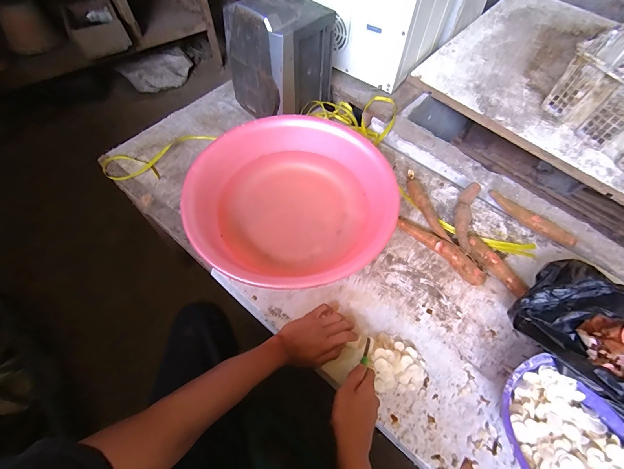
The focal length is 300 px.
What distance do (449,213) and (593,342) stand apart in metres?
0.347

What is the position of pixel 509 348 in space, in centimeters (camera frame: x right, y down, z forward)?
(37.1, 21.5, 56.2)

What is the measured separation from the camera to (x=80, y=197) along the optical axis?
54.18 inches

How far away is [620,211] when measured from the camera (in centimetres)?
134.1

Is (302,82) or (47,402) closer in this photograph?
(302,82)

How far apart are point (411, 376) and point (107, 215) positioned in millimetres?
1502

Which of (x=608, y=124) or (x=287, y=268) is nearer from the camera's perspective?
(x=287, y=268)

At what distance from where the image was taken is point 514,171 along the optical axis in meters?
1.485

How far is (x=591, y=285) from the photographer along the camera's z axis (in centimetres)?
48.3

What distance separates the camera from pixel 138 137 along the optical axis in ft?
2.756

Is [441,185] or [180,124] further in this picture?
[180,124]

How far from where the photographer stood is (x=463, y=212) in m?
0.686

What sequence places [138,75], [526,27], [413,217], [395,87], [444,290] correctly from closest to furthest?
[444,290], [413,217], [395,87], [526,27], [138,75]

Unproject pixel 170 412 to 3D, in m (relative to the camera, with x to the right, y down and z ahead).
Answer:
(-0.142, 0.178, 0.298)

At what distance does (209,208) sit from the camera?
0.637m

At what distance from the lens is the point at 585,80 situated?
709 mm

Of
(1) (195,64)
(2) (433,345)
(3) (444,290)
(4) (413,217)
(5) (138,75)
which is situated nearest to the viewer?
(2) (433,345)

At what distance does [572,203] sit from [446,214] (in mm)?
1173

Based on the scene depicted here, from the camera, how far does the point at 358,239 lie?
2.026 ft

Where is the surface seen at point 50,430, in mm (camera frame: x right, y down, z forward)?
(-788, 589, 899)

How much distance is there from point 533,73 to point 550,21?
1.149 feet

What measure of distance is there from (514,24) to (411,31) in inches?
23.15
